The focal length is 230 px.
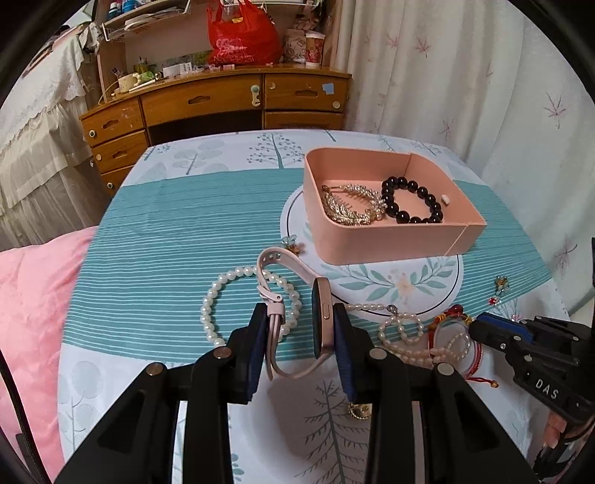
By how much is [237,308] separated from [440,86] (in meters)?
0.684

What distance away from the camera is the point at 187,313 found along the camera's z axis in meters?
0.156

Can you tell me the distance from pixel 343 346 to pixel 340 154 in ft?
0.719

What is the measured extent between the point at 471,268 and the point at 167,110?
1.010m

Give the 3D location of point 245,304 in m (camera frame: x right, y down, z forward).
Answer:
(-0.037, 0.038, 0.165)

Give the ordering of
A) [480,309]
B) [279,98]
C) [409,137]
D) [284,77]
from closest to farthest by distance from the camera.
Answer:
[480,309], [409,137], [284,77], [279,98]

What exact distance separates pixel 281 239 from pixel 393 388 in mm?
166

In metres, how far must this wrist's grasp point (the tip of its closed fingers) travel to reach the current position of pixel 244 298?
0.054

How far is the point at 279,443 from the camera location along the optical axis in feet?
0.345

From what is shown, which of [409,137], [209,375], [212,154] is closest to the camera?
[209,375]

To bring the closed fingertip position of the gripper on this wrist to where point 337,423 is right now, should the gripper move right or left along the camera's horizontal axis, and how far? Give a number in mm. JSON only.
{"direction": "right", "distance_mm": 27}

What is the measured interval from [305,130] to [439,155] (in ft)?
0.942

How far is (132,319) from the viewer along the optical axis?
14.7cm

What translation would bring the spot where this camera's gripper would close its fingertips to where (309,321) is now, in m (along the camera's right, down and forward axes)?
(0.010, 0.014, 0.029)

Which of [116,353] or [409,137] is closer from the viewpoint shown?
[116,353]

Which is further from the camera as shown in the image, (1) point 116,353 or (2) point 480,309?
(2) point 480,309

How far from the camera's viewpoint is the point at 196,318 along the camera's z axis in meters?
0.155

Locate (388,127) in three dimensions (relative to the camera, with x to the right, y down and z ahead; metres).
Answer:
(0.284, -0.383, 0.580)

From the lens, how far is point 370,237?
0.167 meters

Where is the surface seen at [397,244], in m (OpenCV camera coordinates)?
(0.085, -0.008, 0.179)

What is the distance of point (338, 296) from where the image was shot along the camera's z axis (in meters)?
0.174

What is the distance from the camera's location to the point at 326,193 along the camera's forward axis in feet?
0.828

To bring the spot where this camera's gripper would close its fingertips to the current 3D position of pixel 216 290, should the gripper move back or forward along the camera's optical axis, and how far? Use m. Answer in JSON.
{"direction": "forward", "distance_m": 0.038}

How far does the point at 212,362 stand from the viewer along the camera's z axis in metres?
0.069

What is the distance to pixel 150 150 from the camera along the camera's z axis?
0.327 meters

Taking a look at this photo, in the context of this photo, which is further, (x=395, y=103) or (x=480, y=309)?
(x=395, y=103)
